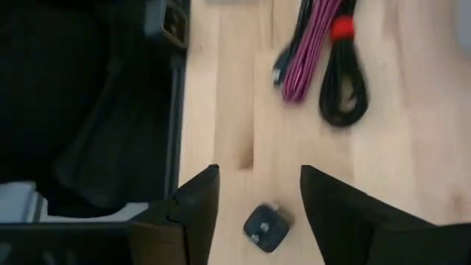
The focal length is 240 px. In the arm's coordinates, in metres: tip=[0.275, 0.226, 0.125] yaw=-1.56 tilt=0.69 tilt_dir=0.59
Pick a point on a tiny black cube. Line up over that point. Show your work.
Tiny black cube: at (266, 228)
Going straight down, the gripper lands at: (305, 178)
Offset right in the image ≈ -0.029 m
Offset up in the image ≈ -0.043 m
Image right, in the arm's axes = (cos(yaw), sin(yaw)) = (cos(-1.56), sin(-1.56)) = (0.011, -1.000)
Image up, in the arm's axes = (-sin(yaw), cos(yaw)) = (1.000, 0.011)
Move = offset right * image right + offset up * image up = -0.029 * (0.011, -1.000) + (-0.043) * (1.000, 0.011) = (-0.043, 0.029) m
Goal = tip + move = (0.275, 0.226) + (-0.043, 0.029) = (0.232, 0.255) m
Length of the move = sqrt((-0.043)^2 + 0.029^2) = 0.052 m
Lined up to begin with (within 0.02 m)? 0.052 >= 0.02, so no
